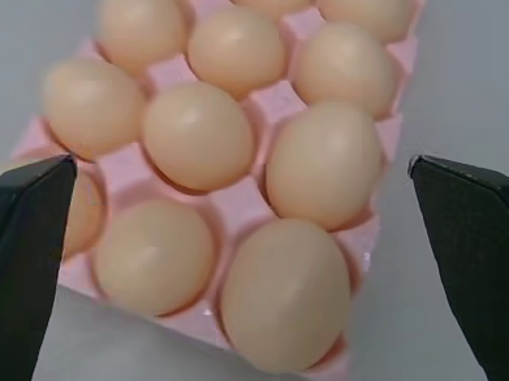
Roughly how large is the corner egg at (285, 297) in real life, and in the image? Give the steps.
Actual size ≈ 4.4 cm
Opposite edges: (285, 220), (285, 371)
Apparent size = 371 − 220 = 151 px
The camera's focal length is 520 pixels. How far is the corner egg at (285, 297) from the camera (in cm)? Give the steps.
Depth = focal length × actual size ÷ apparent size = 520 × 4.4 ÷ 151 = 15.2 cm
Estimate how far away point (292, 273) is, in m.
0.145
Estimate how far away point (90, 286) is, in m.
0.161
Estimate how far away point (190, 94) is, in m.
0.182
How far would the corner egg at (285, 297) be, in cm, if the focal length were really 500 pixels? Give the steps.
Depth = focal length × actual size ÷ apparent size = 500 × 4.4 ÷ 151 = 14.6 cm
